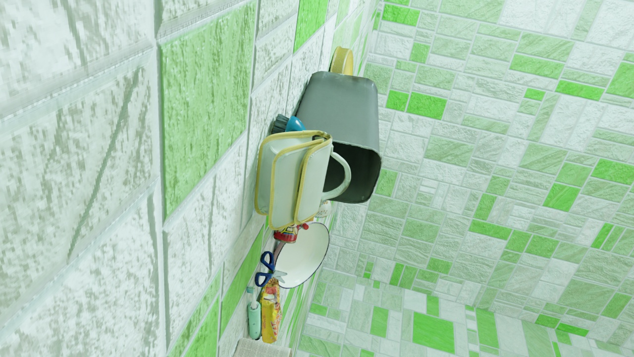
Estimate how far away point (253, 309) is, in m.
0.95
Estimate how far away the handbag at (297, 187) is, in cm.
76.6
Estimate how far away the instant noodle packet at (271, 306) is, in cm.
106.7
